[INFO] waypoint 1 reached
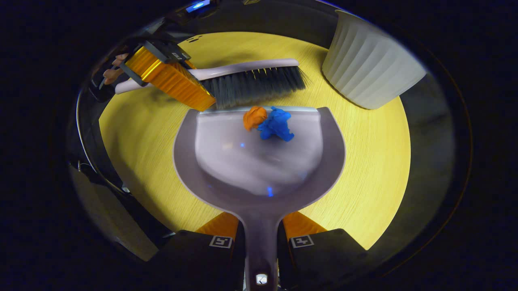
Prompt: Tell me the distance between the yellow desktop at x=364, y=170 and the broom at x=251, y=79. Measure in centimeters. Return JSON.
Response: {"value_cm": 26.2}

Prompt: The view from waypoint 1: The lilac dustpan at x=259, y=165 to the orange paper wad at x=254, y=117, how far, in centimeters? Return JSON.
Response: {"value_cm": 7.6}

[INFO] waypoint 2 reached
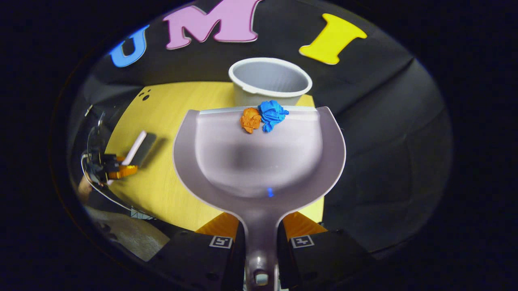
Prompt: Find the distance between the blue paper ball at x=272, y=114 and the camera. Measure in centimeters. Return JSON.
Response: {"value_cm": 17.3}

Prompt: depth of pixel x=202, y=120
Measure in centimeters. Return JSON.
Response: {"value_cm": 18.8}

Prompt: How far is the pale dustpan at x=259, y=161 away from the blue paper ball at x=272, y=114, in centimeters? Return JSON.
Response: {"value_cm": 7.5}

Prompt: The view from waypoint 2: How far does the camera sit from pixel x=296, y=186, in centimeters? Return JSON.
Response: {"value_cm": 15.7}

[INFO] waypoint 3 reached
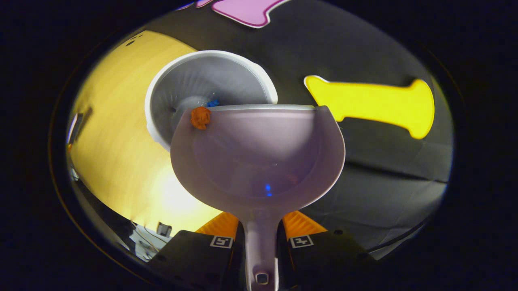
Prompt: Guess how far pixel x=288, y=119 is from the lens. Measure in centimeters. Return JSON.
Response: {"value_cm": 17.4}

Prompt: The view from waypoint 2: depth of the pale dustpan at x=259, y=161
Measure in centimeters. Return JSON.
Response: {"value_cm": 17.5}

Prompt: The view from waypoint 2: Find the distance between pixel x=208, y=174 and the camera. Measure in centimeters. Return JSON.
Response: {"value_cm": 16.5}

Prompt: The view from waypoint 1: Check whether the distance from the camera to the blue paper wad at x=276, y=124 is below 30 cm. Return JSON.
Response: {"value": true}

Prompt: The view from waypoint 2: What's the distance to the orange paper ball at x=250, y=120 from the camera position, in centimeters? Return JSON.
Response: {"value_cm": 17.6}

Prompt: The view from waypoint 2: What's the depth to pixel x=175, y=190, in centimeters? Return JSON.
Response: {"value_cm": 29.0}

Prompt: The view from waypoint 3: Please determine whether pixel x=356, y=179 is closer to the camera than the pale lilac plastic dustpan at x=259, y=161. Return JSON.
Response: {"value": false}

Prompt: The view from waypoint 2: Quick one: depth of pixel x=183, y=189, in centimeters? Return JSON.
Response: {"value_cm": 29.7}

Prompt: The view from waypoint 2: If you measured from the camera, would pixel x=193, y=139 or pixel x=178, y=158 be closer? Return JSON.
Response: {"value": "pixel x=178, y=158"}

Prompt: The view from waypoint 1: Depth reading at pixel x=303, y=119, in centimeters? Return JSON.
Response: {"value_cm": 18.6}

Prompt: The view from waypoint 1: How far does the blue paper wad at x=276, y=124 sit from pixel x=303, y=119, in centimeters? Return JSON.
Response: {"value_cm": 5.2}

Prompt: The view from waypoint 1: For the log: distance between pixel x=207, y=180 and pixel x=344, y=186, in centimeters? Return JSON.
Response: {"value_cm": 22.0}

